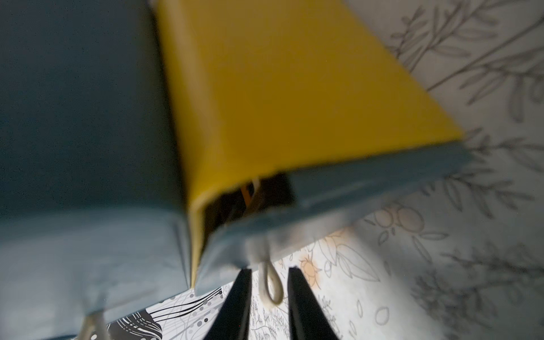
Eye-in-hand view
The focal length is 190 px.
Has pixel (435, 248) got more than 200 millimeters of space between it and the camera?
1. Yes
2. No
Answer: 2. No
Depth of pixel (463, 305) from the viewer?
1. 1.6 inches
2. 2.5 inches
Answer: 2. 2.5 inches
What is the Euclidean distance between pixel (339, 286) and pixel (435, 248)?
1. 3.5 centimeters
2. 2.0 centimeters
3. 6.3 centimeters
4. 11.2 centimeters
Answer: 3. 6.3 centimeters
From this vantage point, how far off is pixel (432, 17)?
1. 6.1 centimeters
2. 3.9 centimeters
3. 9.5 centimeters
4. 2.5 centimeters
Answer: 1. 6.1 centimeters
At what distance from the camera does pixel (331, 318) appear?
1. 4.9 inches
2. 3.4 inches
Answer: 1. 4.9 inches
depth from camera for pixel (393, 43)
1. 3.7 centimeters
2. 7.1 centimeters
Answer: 2. 7.1 centimeters
